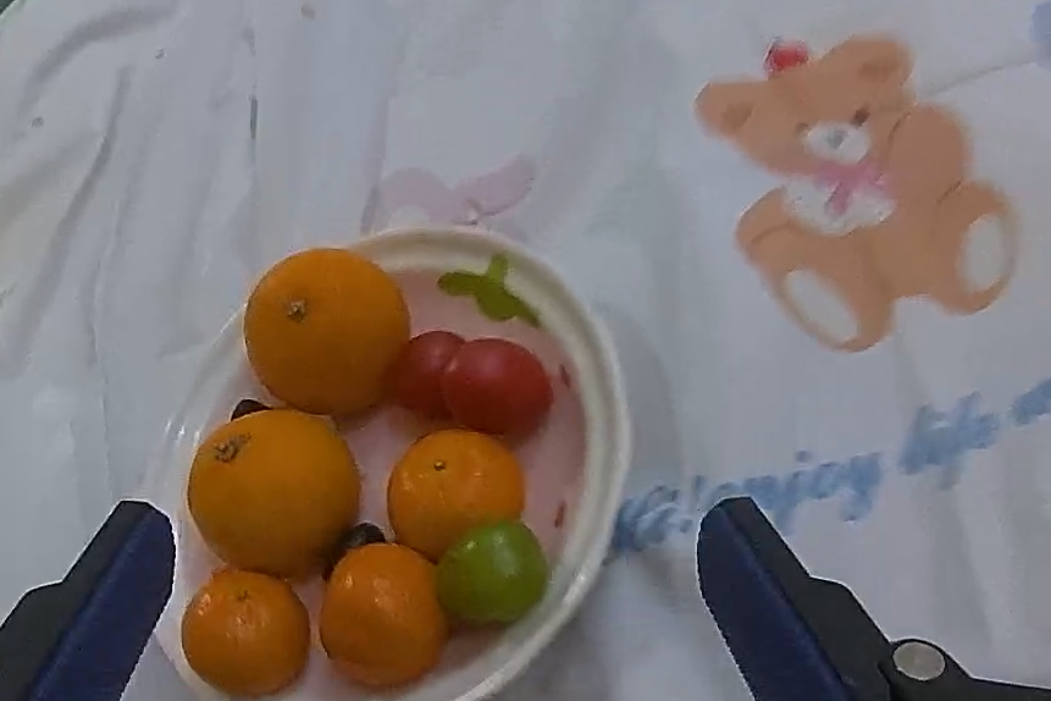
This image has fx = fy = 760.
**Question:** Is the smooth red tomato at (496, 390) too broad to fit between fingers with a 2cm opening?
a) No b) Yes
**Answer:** b

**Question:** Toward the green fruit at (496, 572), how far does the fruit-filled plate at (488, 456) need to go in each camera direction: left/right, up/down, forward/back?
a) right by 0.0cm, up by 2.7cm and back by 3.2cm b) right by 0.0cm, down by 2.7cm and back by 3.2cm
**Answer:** b

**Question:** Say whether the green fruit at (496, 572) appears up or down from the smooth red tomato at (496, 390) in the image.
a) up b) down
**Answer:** b

